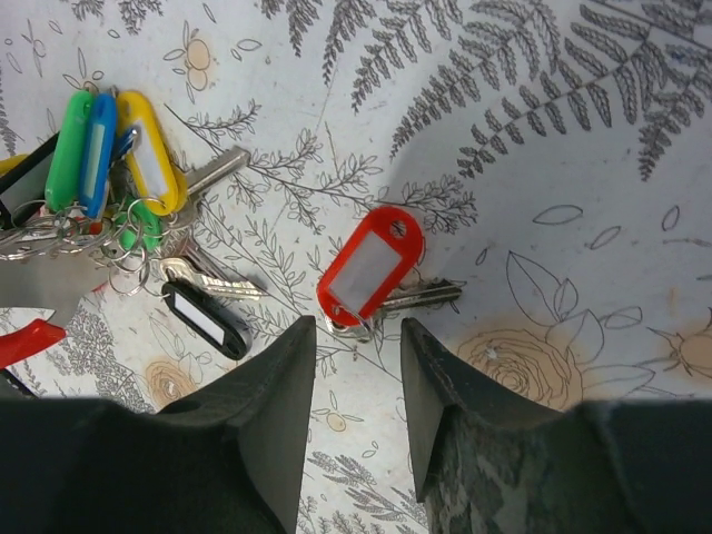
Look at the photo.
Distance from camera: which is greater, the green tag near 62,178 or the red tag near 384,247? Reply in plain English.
The green tag, it's more distant.
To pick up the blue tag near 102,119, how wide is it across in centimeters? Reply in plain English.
Probably around 1.0 cm.
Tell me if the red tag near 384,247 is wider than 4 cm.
No
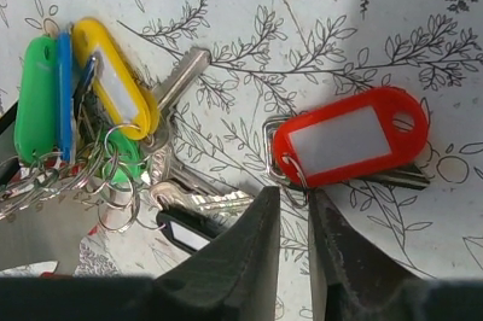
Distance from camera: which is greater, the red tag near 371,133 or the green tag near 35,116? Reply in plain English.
The green tag, it's more distant.
